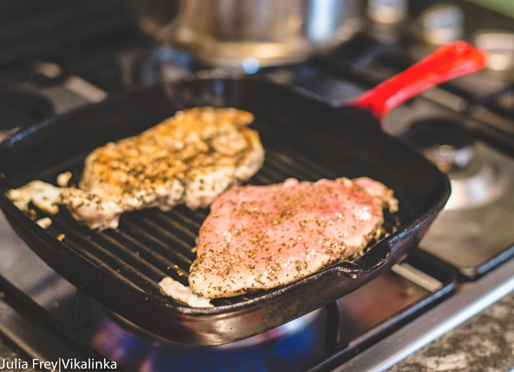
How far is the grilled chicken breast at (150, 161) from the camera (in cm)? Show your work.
Edge pixels: (61, 202), (253, 116)
Physical span ~ 16.0 cm
Span in pixels = sqrt((253 - 61)**2 + (202 - 116)**2) = 210 px
Focal length ~ 1220 px
Distance from the camera = focal length * physical span / span in pixels = 1220 * 16.0 / 210 = 93.0 cm
